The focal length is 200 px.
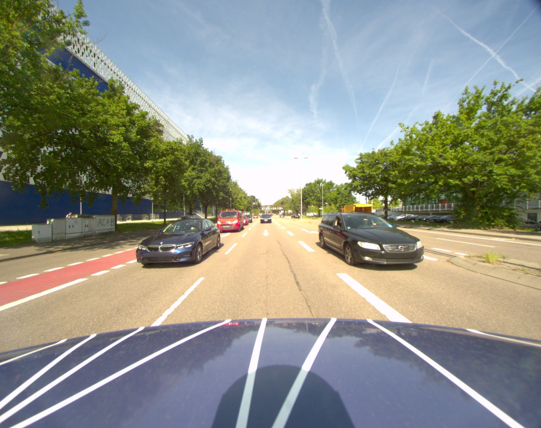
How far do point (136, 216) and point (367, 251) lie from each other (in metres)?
49.2

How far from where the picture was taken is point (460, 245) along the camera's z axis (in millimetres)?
10185

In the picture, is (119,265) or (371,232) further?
(119,265)

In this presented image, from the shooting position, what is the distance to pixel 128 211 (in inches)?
1609

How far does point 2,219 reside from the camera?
68.8 ft

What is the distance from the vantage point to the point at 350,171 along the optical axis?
31508 millimetres

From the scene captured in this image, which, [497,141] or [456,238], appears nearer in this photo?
[456,238]

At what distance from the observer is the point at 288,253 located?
27.8 feet

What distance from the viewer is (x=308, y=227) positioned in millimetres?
21081

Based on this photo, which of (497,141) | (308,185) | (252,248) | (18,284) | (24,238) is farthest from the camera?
(308,185)

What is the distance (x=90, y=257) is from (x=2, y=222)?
941 inches

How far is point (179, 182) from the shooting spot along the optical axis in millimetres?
24415

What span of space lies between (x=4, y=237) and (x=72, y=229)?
412 centimetres

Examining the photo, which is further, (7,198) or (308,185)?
(308,185)

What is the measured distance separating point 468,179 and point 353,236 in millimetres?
15754

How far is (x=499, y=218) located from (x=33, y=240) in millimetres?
35299

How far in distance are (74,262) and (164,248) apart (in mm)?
5165

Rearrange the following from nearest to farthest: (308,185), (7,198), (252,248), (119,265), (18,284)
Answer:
(18,284) → (119,265) → (252,248) → (7,198) → (308,185)

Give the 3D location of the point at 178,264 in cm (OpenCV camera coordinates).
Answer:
(-268, 146, 582)

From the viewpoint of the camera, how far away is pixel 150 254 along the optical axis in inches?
224

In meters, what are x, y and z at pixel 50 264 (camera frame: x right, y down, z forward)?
(-8.56, 1.94, 7.67)

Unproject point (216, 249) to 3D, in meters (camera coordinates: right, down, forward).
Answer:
(-2.46, 1.62, 9.19)

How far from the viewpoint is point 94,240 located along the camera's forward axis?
46.2 feet
